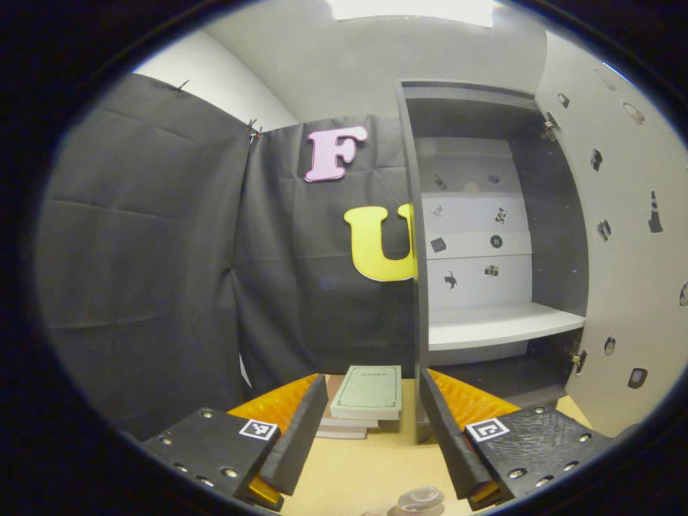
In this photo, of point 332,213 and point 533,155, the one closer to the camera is point 533,155.
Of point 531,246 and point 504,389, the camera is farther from point 531,246.
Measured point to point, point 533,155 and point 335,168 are 81 cm apart.
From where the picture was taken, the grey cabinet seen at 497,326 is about 39 cm away.
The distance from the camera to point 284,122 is 207 cm.
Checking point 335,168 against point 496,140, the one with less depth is point 496,140.
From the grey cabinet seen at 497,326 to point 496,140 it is 73 cm.
